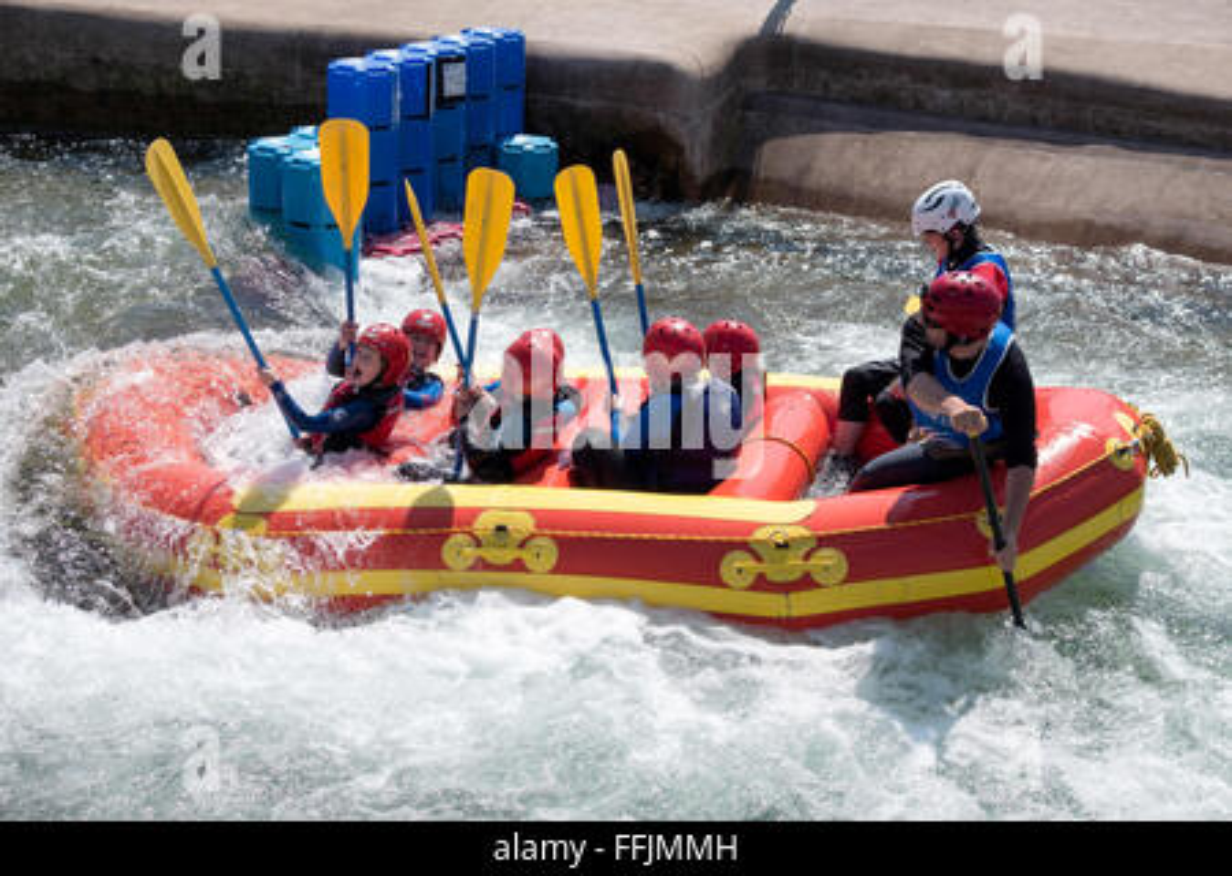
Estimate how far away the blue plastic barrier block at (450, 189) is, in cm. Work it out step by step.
Opposite edges: (450, 159), (450, 213)
Actual size ≈ 36.7 cm
Size in the image = 213 − 159 = 54 px
Focal length ≈ 2970 px
Depth = focal length × actual size ÷ size in the image = 2970 × 36.7 ÷ 54 = 2018.5 cm
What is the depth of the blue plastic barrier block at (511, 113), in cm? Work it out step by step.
Opposite edges: (511, 87), (511, 136)
Actual size ≈ 33.6 cm
Size in the image = 136 − 87 = 49 px
Depth = focal length × actual size ÷ size in the image = 2970 × 33.6 ÷ 49 = 2036.6 cm
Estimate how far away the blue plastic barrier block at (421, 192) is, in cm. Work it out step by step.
Opposite edges: (424, 166), (427, 221)
Actual size ≈ 35.4 cm
Size in the image = √((427 − 424)² + (221 − 166)²) = 55 px
Depth = focal length × actual size ÷ size in the image = 2970 × 35.4 ÷ 55 = 1911.6 cm
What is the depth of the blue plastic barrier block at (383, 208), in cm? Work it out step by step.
Opposite edges: (383, 182), (383, 235)
Actual size ≈ 34.0 cm
Size in the image = 235 − 182 = 53 px
Depth = focal length × actual size ÷ size in the image = 2970 × 34.0 ÷ 53 = 1905.3 cm
